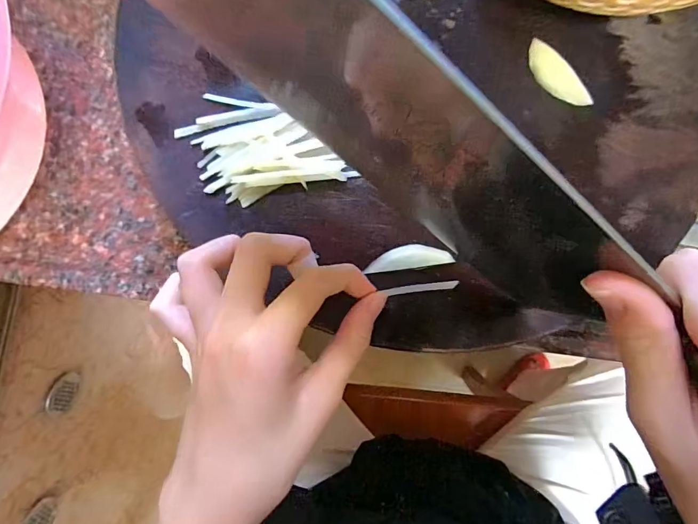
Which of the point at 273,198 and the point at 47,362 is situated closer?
the point at 273,198

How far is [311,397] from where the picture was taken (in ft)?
0.583

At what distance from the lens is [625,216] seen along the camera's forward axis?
0.210m

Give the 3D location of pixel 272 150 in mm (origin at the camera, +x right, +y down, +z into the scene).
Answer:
(-38, -56, 213)

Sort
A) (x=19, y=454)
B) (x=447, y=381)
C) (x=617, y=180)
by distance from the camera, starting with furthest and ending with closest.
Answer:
(x=447, y=381)
(x=19, y=454)
(x=617, y=180)

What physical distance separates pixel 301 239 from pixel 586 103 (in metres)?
0.175

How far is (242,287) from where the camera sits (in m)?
0.178

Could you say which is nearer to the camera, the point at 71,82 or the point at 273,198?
the point at 273,198

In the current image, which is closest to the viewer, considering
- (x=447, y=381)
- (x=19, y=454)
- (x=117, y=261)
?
(x=117, y=261)

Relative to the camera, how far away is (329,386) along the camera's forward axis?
0.183m

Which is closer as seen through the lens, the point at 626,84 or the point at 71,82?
the point at 626,84

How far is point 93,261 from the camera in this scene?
10.36 inches

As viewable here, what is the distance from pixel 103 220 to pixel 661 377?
293mm

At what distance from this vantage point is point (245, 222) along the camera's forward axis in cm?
22.1

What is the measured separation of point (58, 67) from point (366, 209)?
0.750ft

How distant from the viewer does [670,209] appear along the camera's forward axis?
20.8cm

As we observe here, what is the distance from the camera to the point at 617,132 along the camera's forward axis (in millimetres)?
218

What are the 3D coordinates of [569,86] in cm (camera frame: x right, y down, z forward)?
(12.4, -9.8, 21.9)

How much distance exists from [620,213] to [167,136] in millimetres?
249

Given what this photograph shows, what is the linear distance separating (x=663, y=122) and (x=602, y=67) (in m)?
0.047

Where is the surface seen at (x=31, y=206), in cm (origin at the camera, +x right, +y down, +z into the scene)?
(-19.2, -3.4, 27.0)

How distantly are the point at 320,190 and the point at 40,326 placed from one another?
0.311m

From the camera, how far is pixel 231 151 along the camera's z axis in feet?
0.718
